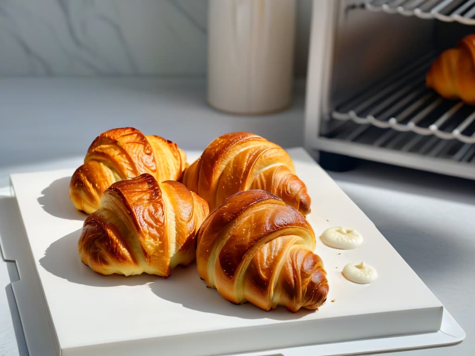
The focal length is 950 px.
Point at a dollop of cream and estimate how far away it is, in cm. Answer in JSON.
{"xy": [341, 238], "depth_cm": 82.9}
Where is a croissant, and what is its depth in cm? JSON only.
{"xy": [260, 253], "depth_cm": 73.6}
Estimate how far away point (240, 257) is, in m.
0.735
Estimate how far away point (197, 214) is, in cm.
81.2
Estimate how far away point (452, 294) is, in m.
0.819
